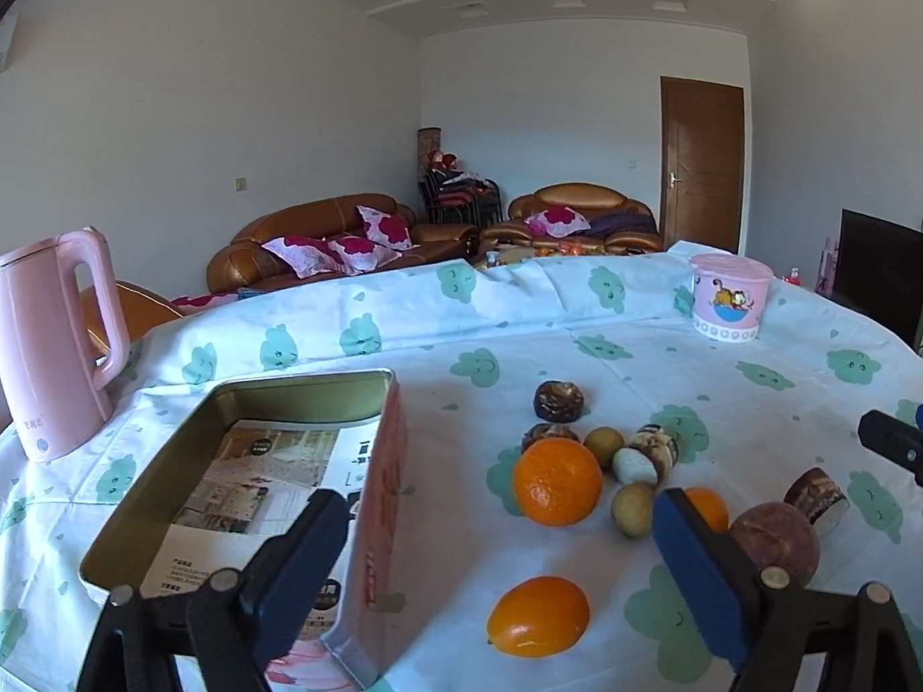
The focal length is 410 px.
> What's the small orange near (557, 480)'s width?
1. 1.0 cm 2. 2.1 cm 3. 4.5 cm
3. 4.5 cm
> Range to the small orange near (557, 480)?
1. 32.4 cm 2. 11.6 cm 3. 54.0 cm 4. 19.4 cm
4. 19.4 cm
> What is the Euclidean distance between the pink tin near (729, 283) and the small orange near (557, 480)?
1. 55.8 cm 2. 32.6 cm
2. 32.6 cm
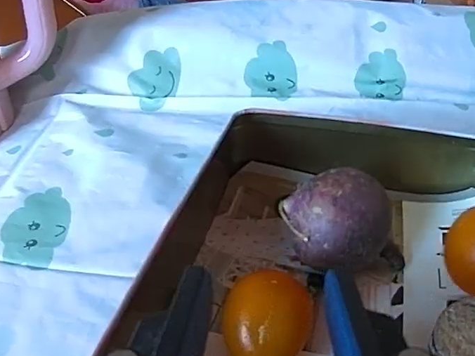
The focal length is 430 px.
> What's the purple-brown fruit's width?
1. 2.2 cm 2. 1.1 cm 3. 4.4 cm 4. 8.9 cm
3. 4.4 cm
> Range to the purple-brown fruit?
1. 6.8 cm 2. 10.8 cm 3. 17.1 cm
3. 17.1 cm
